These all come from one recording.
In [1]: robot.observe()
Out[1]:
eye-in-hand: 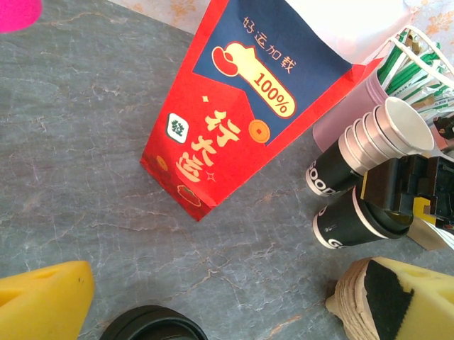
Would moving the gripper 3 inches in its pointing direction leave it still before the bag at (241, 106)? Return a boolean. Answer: True
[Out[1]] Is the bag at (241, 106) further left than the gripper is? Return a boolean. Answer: False
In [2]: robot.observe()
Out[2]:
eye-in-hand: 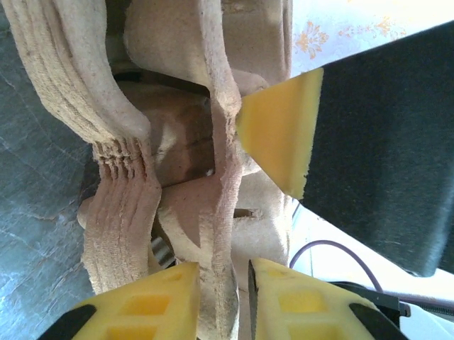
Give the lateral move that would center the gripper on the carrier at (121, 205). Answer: 1.5 inches left.
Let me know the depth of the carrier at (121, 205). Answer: 4.0 inches.
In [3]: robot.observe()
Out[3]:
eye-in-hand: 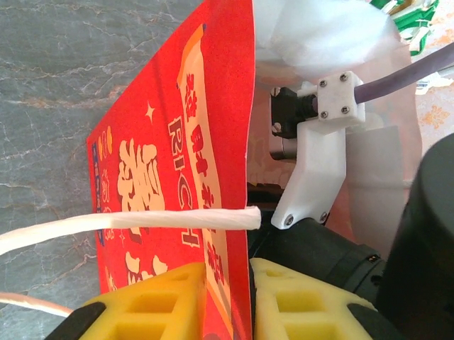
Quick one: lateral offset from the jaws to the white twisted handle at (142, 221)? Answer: 1.0 inches left.
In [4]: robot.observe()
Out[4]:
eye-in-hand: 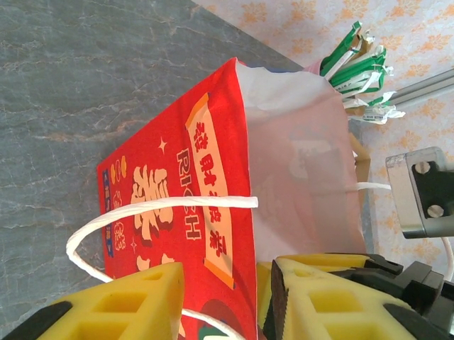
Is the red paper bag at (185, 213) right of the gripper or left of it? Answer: Left.
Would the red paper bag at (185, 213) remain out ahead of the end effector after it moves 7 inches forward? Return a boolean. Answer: False
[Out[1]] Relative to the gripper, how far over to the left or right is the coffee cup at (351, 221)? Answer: 6.6 inches right.
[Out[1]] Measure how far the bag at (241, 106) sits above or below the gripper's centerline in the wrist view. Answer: 0.8 inches up.
